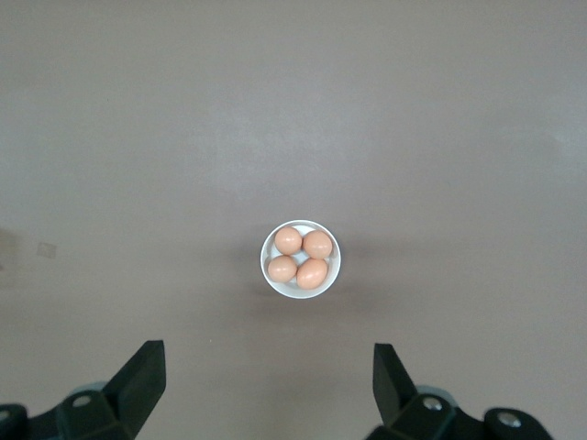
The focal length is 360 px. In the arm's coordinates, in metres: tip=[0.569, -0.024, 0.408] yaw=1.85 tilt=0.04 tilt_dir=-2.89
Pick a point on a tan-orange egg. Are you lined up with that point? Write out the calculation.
Tan-orange egg: pixel (288, 238)
Where the gripper would land: (285, 244)
Error right in the image: about 0.003 m
Error up in the image: about 0.008 m
Image right, in the arm's axes = (cos(yaw), sin(yaw)) = (cos(1.85), sin(1.85)) = (-0.276, 0.961)
Image up, in the arm's axes = (-sin(yaw), cos(yaw)) = (-0.961, -0.276)
Move = error right * image right + error up * image up = 0.003 * (-0.276, 0.961) + 0.008 * (-0.961, -0.276) = (-0.009, 0.001) m
Goal = tip + move = (0.569, -0.024) + (-0.009, 0.001) = (0.560, -0.023) m
Distance to move = sqrt((-0.009)^2 + 0.001^2) = 0.009 m
Lined up (within 0.02 m)? 0.009 < 0.02, so yes
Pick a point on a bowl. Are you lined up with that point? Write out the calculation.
Bowl: pixel (288, 289)
Where the gripper would land: (285, 244)
Error right in the image: about 0.001 m
Error up in the image: about -0.071 m
Image right, in the arm's axes = (cos(yaw), sin(yaw)) = (cos(1.85), sin(1.85)) = (-0.276, 0.961)
Image up, in the arm's axes = (-sin(yaw), cos(yaw)) = (-0.961, -0.276)
Move = error right * image right + error up * image up = 0.001 * (-0.276, 0.961) + (-0.071) * (-0.961, -0.276) = (0.068, 0.021) m
Goal = tip + move = (0.569, -0.024) + (0.068, 0.021) = (0.637, -0.003) m
Distance to move = sqrt(0.068^2 + 0.021^2) = 0.071 m
Lined up (within 0.02 m)? 0.071 >= 0.02, so no
